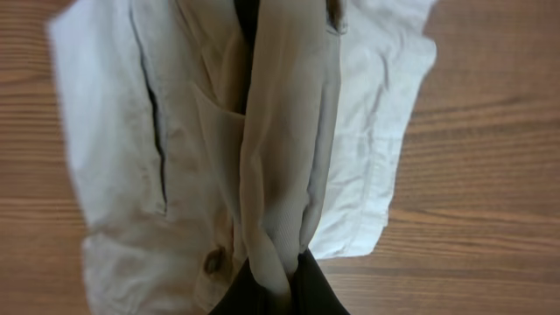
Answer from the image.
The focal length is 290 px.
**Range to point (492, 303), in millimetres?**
332 millimetres

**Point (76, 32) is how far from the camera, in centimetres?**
24.6 centimetres

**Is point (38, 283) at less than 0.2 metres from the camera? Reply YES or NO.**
NO

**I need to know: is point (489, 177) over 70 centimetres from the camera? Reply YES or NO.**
NO

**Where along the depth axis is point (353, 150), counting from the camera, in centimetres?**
27.3 centimetres

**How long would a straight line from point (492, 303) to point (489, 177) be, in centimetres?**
16.1 centimetres

